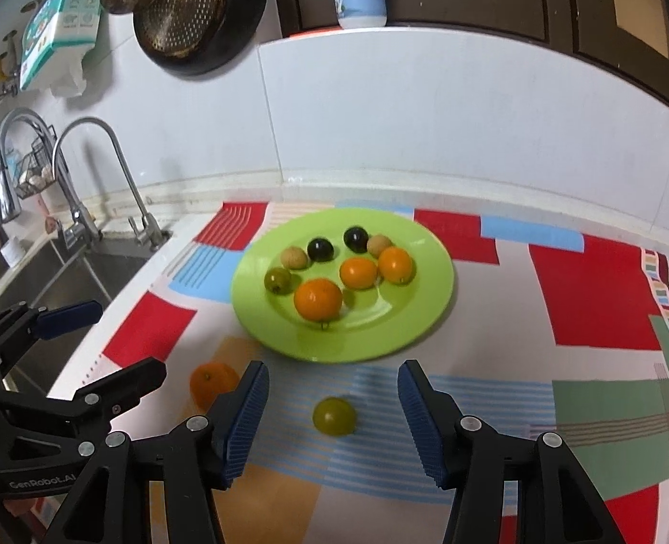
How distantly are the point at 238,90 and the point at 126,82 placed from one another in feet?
0.812

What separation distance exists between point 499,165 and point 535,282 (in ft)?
0.486

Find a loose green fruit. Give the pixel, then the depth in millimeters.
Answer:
[334,416], 172 millimeters

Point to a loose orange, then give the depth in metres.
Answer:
[213,383], 0.187 metres

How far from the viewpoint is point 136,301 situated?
31.5cm

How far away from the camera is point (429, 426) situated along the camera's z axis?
0.077 meters

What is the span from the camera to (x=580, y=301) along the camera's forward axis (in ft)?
0.771

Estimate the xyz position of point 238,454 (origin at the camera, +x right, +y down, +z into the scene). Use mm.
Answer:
(-28, 53, 71)

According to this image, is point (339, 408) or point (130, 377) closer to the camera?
point (130, 377)

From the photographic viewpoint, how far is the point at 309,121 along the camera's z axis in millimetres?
341

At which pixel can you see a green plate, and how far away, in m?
[429,302], 0.244 m

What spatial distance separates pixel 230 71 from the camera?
30.9 cm

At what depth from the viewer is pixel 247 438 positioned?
8.0 centimetres

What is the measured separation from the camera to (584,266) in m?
0.267

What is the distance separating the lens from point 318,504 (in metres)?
0.144

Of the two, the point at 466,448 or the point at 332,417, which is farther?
the point at 332,417

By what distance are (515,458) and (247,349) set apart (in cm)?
22.7

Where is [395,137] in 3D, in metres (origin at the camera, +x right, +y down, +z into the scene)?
(0.073, -0.164, 0.327)

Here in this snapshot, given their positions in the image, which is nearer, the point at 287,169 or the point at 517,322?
the point at 517,322

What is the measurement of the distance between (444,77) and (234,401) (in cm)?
34.7
